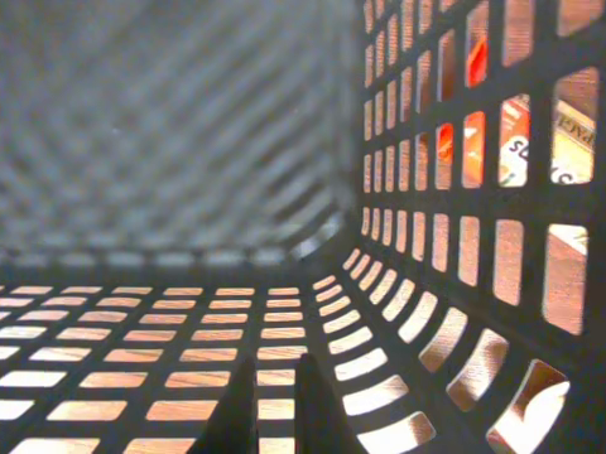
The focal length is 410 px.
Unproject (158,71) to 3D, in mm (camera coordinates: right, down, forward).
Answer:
(-106, -114, 294)

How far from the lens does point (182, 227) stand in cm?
30.4

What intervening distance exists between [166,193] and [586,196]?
0.267 meters

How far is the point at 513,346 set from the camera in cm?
11.7

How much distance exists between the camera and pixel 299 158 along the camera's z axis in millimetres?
302

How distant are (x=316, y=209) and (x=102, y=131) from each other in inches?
6.66

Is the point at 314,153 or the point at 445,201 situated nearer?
the point at 445,201

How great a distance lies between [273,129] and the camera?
300 millimetres

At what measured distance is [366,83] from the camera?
0.280 m

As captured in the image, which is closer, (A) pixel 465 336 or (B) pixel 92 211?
(A) pixel 465 336

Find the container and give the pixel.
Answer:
(135, 164)

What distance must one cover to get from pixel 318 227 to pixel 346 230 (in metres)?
0.021

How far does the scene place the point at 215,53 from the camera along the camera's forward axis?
0.294 metres

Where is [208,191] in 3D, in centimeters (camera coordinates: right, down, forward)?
(-7.0, -2.7, 30.2)

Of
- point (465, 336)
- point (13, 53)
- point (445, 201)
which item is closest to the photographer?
point (465, 336)

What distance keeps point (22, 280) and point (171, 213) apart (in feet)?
0.421

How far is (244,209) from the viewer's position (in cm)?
30.4

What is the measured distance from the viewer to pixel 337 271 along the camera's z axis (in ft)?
0.982
